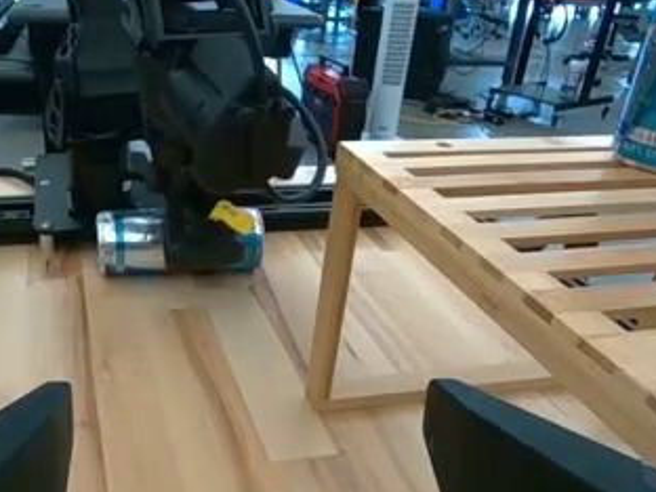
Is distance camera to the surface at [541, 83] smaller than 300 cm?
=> no
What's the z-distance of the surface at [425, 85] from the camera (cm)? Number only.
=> 479.0
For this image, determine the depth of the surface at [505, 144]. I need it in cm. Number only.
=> 40.4
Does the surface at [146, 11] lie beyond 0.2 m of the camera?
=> yes
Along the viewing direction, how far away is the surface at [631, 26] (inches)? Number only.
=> 196.6
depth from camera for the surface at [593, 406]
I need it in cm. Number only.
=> 21.3
